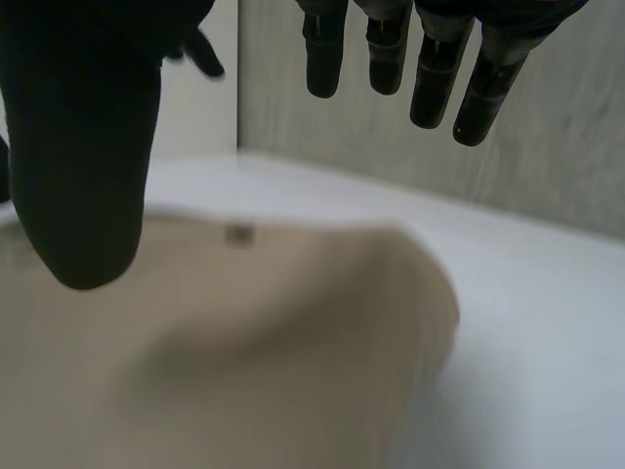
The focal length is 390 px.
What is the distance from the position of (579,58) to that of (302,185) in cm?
45.0

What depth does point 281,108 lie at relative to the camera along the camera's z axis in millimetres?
846

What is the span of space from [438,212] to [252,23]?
583 mm

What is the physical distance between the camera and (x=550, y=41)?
1.705 feet

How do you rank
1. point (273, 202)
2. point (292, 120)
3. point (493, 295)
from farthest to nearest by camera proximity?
point (292, 120)
point (273, 202)
point (493, 295)

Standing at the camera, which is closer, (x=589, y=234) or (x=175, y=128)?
(x=589, y=234)

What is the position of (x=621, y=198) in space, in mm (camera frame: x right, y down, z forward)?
(422, -44, 514)

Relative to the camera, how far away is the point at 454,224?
1.909ft

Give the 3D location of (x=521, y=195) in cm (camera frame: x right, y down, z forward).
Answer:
(32.8, -5.5, 59.0)

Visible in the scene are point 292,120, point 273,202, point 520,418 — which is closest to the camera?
point 520,418

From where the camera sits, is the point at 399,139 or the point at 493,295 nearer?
the point at 493,295

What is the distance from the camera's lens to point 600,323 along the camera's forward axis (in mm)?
392

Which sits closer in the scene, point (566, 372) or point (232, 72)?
point (566, 372)

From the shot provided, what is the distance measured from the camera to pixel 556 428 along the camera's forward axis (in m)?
0.282

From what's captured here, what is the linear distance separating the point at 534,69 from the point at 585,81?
6.5 cm

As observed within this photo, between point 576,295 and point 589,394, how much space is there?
0.491 ft

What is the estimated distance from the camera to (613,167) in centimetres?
51.1

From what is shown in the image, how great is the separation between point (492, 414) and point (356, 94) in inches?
23.18

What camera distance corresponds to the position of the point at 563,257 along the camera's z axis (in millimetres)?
498

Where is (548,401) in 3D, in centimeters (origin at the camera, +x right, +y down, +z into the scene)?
(19.3, 13.7, 30.7)

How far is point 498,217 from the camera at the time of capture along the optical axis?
1.970ft

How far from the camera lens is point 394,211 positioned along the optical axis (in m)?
0.618

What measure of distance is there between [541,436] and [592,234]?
1.263ft
